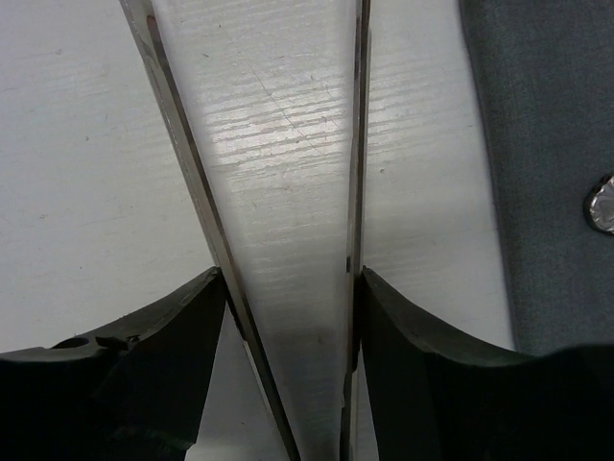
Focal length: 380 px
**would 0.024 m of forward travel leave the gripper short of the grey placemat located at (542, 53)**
Yes

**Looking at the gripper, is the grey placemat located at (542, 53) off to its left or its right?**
right

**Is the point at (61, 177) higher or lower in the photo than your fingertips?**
Higher

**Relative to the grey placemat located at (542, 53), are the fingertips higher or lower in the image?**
Lower

